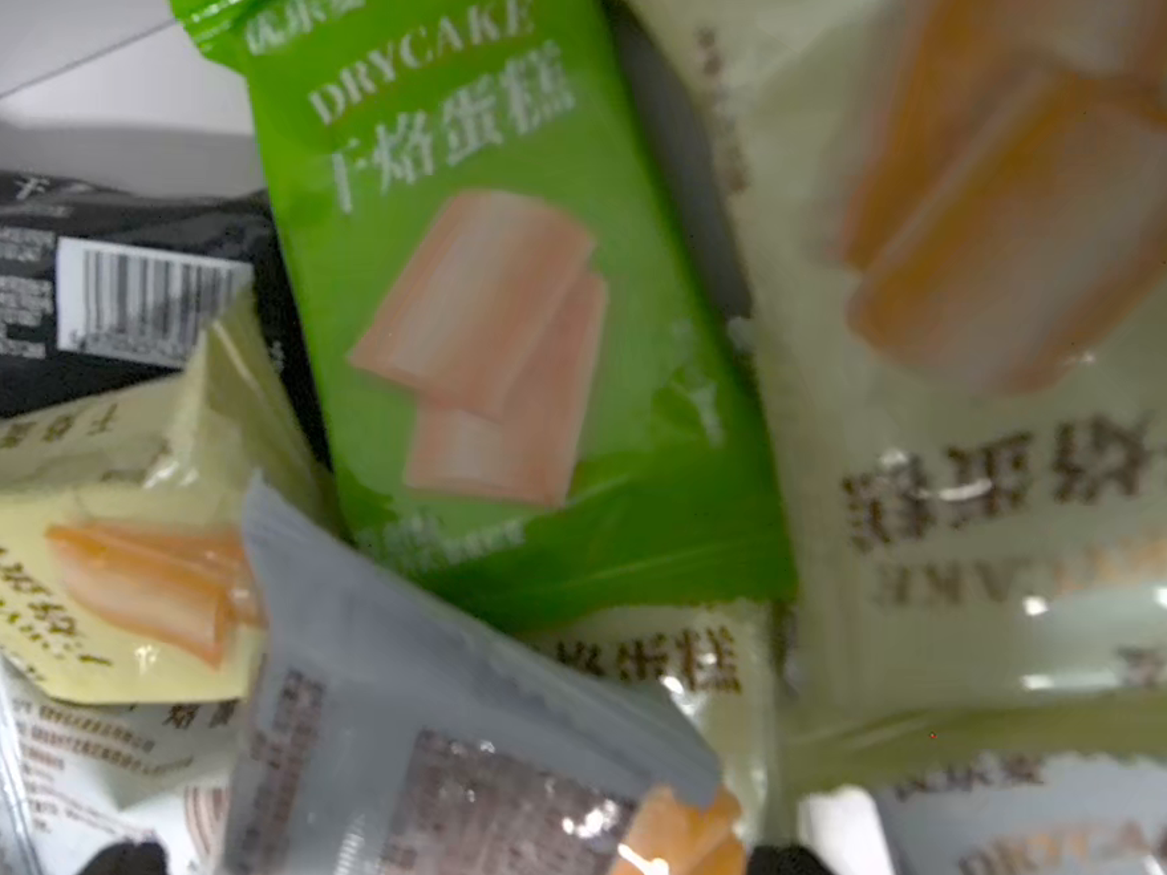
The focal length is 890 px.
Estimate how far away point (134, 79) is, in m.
0.140
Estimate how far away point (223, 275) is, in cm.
11.5
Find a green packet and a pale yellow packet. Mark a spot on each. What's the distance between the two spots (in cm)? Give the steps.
Green packet: pixel (542, 412), depth: about 9.6 cm
Pale yellow packet: pixel (64, 517), depth: about 11.0 cm
Difference in the image plane: about 5.9 cm
Depth difference = 11.0 - 9.6 = 1.4 cm
Distance = sqrt(difference in the image plane^2 + depth difference^2) = sqrt(5.9^2 + 1.4^2) = 6.1 cm
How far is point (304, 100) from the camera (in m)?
0.103
